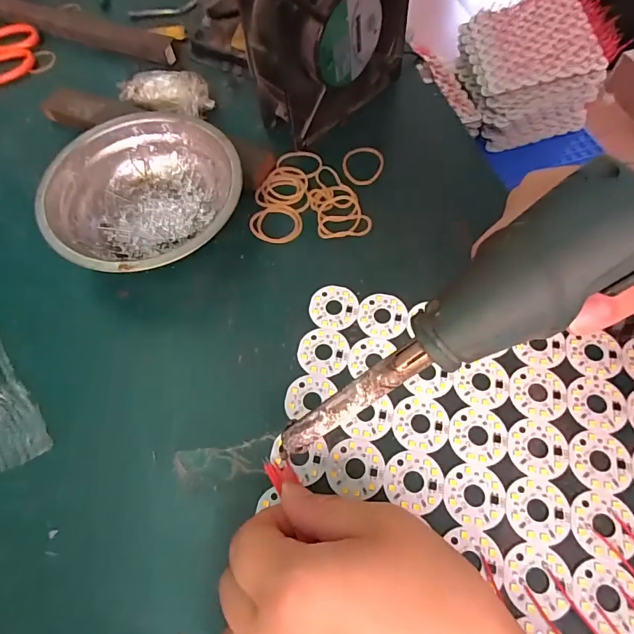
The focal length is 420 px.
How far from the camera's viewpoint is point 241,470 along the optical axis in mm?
231

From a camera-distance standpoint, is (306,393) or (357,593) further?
(306,393)

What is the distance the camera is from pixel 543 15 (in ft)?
2.869

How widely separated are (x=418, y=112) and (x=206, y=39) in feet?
0.667

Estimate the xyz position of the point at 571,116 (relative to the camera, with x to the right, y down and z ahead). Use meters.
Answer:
(0.556, -0.439, 0.929)

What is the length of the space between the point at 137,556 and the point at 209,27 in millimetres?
417

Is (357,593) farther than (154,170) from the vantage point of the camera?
No

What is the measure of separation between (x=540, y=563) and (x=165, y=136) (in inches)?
13.62

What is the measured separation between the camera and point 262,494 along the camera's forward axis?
0.224m

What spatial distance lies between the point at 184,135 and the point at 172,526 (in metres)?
0.255

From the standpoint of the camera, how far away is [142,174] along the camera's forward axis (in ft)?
1.047

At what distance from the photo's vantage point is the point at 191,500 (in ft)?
0.737

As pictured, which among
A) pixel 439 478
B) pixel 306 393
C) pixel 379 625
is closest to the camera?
pixel 379 625

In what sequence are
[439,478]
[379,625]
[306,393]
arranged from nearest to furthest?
[379,625] → [439,478] → [306,393]

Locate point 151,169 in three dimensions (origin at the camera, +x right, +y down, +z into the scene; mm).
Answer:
(-124, -111, 319)

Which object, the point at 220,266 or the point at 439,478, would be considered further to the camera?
the point at 220,266

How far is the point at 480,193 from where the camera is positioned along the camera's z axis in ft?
0.976

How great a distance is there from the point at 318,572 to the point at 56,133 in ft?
1.291

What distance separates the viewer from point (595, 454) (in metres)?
0.224

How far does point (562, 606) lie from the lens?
195 millimetres

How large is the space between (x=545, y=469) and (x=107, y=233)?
311 mm

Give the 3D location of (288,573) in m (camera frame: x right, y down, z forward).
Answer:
(-0.010, 0.092, 0.152)

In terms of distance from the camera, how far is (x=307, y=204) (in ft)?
1.009
